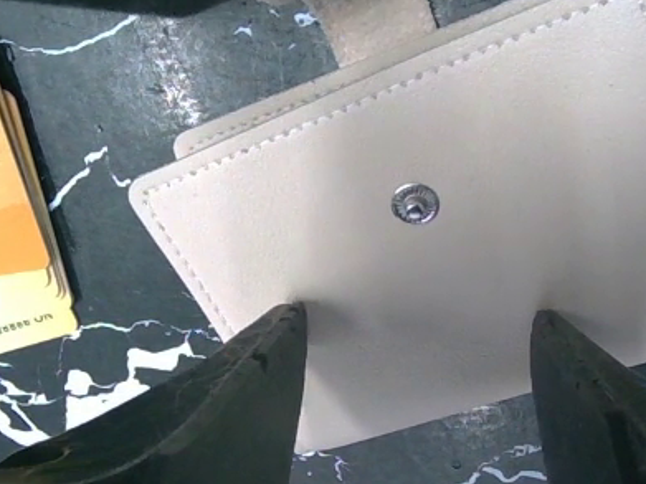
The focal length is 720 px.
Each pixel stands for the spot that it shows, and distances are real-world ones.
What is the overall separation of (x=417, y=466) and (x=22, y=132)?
12.1 centimetres

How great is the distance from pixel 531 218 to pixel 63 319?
12.0 centimetres

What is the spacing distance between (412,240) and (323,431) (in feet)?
0.171

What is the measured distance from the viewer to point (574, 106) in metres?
0.121

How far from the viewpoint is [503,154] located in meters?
0.127

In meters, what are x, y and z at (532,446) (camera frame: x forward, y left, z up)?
(0.164, -0.050, -0.049)

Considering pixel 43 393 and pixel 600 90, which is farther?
pixel 43 393

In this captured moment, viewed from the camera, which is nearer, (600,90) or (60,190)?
(600,90)

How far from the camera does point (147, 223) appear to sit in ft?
0.494

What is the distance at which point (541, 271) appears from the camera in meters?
0.135

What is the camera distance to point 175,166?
144 mm

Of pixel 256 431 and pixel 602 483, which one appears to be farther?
pixel 256 431

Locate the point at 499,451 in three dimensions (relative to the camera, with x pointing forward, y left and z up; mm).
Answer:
(167, -43, -50)

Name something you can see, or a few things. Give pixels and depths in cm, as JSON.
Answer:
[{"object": "holder", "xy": [481, 134], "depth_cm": 12.7}]

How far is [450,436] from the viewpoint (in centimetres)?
17.0

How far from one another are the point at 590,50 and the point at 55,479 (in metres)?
0.101

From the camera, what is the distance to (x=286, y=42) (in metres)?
0.150

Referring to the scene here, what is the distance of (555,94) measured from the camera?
12.1 centimetres
